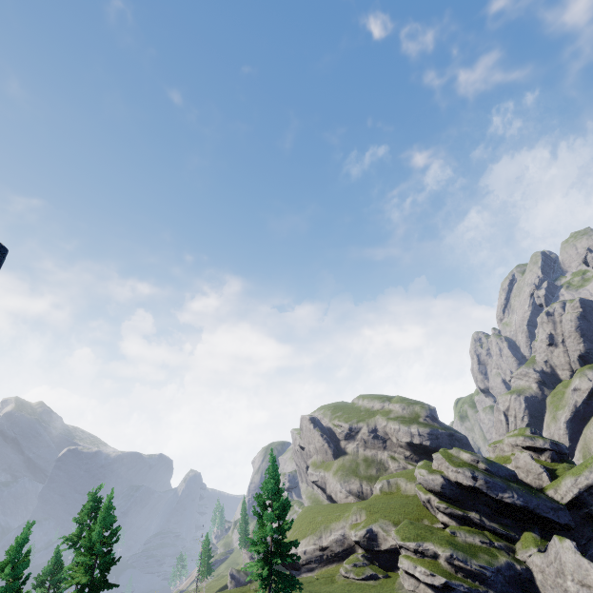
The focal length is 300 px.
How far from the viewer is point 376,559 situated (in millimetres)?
46338

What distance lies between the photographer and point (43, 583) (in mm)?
38871

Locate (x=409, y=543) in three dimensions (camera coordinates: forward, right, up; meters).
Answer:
(40.15, 15.01, -32.96)

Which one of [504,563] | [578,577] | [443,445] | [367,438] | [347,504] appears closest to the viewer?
[578,577]

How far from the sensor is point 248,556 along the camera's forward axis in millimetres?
75675

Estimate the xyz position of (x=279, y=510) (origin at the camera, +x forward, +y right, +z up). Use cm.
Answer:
(2750, -152, -1953)

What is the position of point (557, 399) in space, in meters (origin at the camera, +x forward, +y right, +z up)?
(76.03, 65.38, -26.22)

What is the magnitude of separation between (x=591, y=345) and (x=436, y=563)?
7522cm

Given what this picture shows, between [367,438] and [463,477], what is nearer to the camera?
[463,477]

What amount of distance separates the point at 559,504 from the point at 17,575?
196ft

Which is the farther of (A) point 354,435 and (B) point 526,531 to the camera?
(A) point 354,435

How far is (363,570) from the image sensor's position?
42941mm

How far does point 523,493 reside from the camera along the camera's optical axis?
41589 mm

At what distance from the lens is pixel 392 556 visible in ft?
150

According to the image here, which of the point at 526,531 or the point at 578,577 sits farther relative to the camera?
the point at 526,531

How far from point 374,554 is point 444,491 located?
585 inches

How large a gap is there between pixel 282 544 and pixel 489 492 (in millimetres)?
32652

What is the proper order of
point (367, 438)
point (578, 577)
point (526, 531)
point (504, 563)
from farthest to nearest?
point (367, 438)
point (526, 531)
point (504, 563)
point (578, 577)

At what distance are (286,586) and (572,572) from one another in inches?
1278

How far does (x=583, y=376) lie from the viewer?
73.1 meters

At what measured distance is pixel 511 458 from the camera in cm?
5288

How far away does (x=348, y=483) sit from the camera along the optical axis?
219 feet

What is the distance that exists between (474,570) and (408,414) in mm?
40625
